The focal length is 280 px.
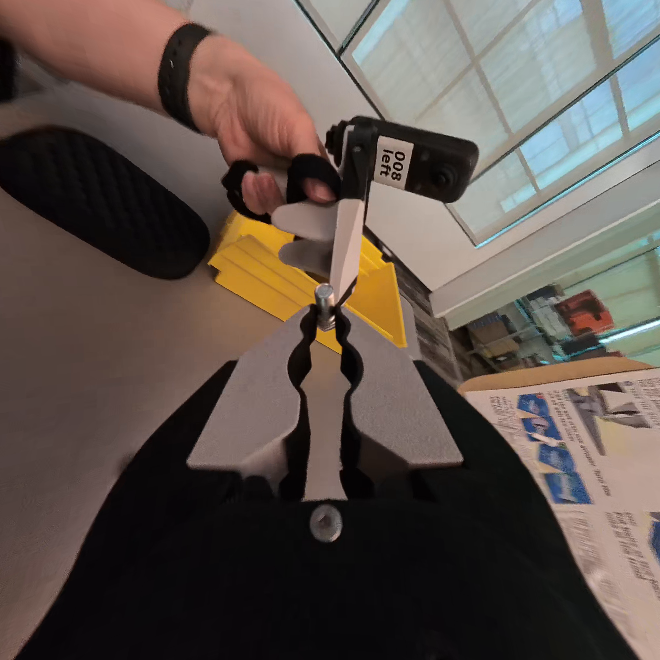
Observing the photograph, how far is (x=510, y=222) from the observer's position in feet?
9.81

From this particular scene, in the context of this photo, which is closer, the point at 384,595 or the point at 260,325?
the point at 384,595

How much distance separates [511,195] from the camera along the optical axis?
2.77 meters

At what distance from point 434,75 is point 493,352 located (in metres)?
2.95

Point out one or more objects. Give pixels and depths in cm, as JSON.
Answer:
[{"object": "printed instruction sheet", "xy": [571, 446], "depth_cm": 31.6}]

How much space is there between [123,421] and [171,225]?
0.23 m

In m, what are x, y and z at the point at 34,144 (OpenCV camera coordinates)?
(-0.279, -0.176, 0.262)

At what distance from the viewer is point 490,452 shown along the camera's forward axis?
0.07 metres

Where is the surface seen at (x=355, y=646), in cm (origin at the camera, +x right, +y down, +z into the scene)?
(0.4, 4.3, 3.8)

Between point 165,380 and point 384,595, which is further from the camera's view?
point 165,380

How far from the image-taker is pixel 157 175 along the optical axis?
0.37 meters

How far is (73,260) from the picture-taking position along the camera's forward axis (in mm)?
259

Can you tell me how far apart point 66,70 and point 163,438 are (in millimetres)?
336

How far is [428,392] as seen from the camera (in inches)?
3.24

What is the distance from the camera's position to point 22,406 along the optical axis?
0.20 meters

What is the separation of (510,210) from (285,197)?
3.49m

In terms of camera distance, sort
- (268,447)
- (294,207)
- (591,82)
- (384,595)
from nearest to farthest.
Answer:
(384,595) → (268,447) → (294,207) → (591,82)

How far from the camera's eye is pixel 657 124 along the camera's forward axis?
2294 millimetres
